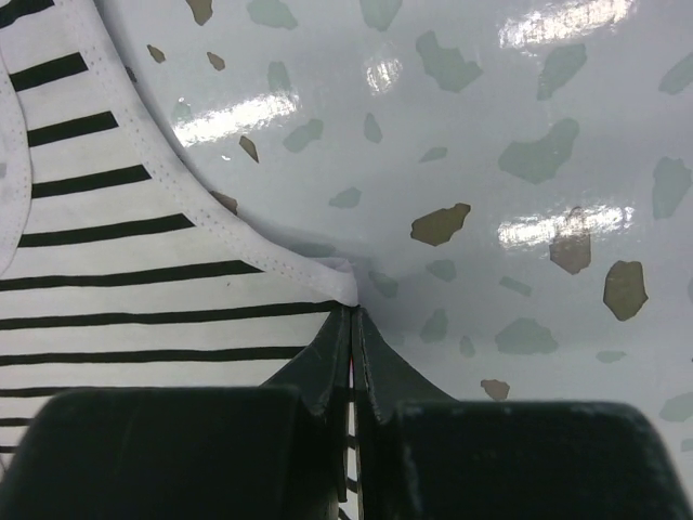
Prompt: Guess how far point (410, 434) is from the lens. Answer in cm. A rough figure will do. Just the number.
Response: 3

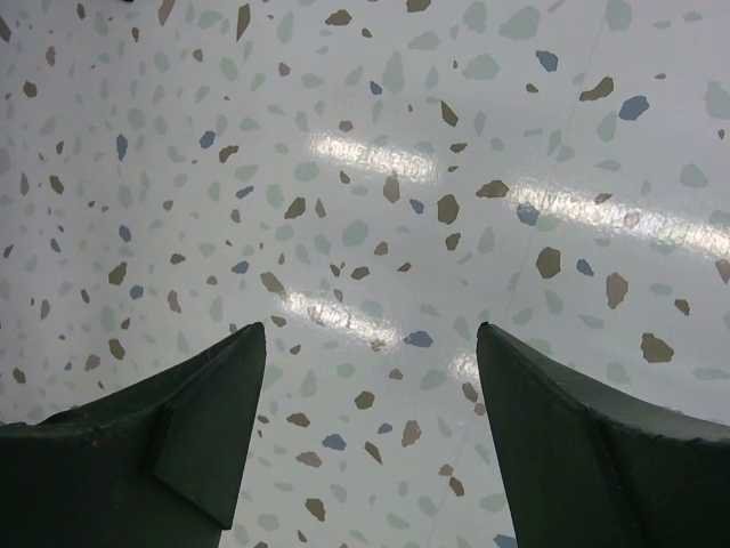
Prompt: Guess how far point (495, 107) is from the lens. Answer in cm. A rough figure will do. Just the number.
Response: 28

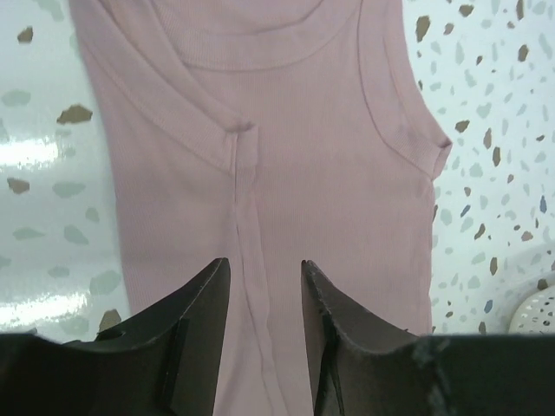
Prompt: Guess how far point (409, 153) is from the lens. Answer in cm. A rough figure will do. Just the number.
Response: 31

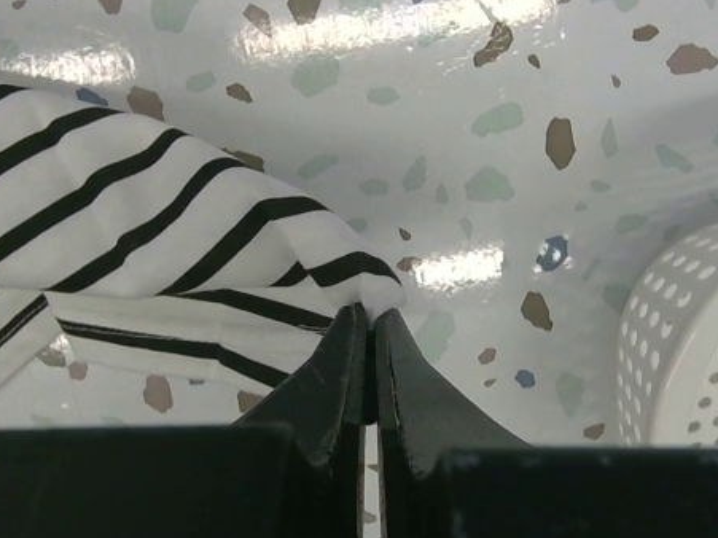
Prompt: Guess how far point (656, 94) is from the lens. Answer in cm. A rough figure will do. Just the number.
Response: 25

